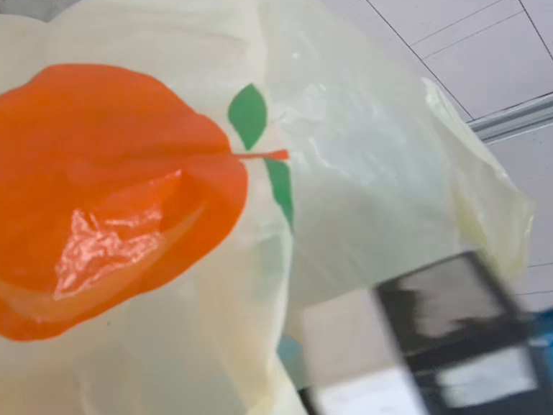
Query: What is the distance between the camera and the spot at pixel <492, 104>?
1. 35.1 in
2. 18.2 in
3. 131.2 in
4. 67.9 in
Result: 1
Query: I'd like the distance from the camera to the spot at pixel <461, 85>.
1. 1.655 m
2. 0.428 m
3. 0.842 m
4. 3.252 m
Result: 3
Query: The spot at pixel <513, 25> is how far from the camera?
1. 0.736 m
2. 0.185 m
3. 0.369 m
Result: 1
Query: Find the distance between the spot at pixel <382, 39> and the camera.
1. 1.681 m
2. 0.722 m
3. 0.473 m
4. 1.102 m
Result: 2
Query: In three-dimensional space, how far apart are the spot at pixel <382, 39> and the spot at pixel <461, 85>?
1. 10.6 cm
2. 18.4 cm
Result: 2
